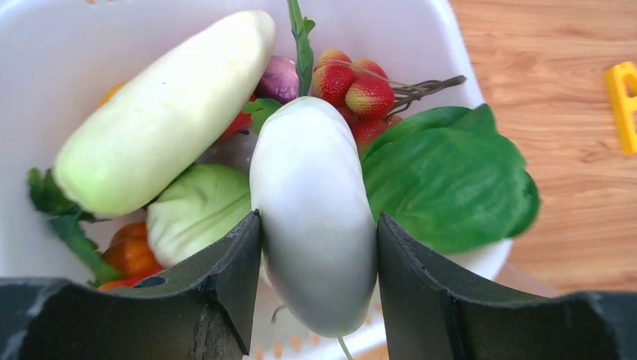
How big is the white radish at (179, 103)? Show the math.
Real size ≈ 19.7 cm
Edges: (74, 200), (272, 19)
Size in pixels = √((272 − 74)² + (200 − 19)²) = 268 px
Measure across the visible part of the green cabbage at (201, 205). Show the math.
Real size ≈ 8.5 cm
Edges: (152, 250), (240, 171)
Size in pixels = √((240 − 152)² + (250 − 171)²) = 118 px
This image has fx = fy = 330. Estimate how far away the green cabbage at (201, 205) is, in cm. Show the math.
Depth = focal length × real size / size in pixels = 330 × 8.5 / 118 = 23.8 cm
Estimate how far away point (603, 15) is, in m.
0.494
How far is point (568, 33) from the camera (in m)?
0.475
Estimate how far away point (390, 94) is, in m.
0.269
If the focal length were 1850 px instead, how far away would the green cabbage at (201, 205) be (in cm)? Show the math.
Depth = focal length × real size / size in pixels = 1850 × 8.5 / 118 = 133.3 cm
